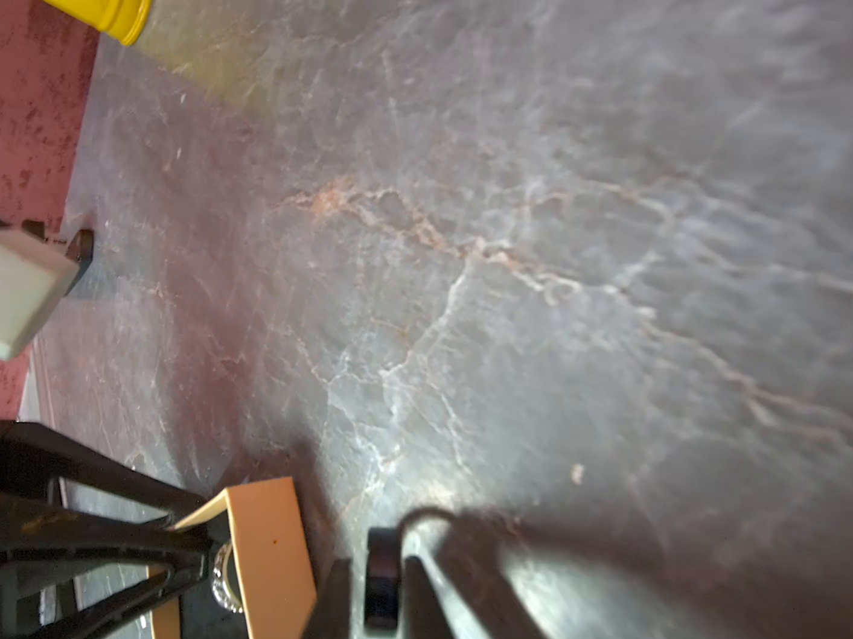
The tan box at [274, 569], left of the hand or right of it? Reply in plain English.
Answer:
Left, no doubt.
i need the depth for the tan box at [274, 569]
Reply in plain English.
Answer:
Somewhere near 127 millimetres.
